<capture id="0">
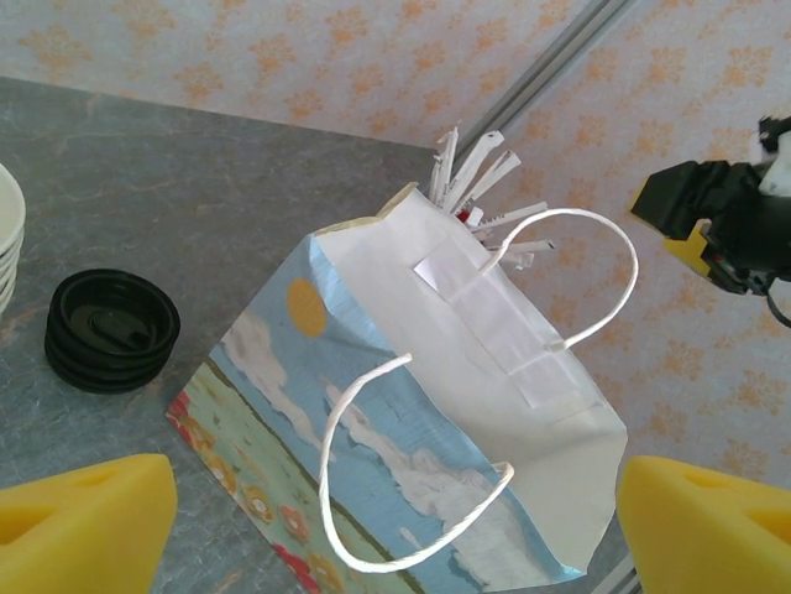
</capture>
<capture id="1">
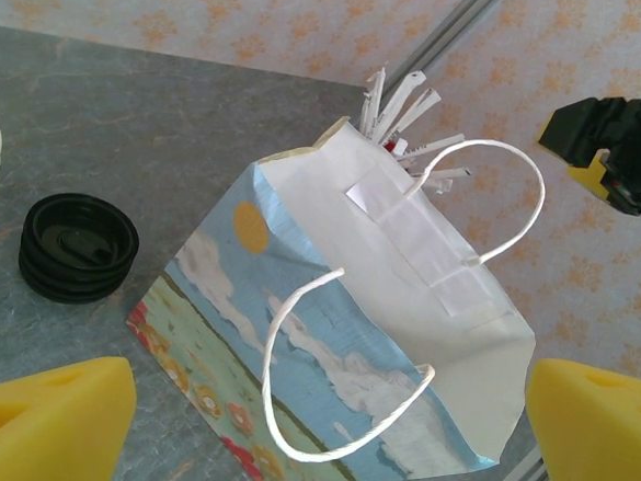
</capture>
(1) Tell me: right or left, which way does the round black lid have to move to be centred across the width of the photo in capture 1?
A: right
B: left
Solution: A
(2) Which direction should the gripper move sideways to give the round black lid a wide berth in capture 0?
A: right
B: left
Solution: A
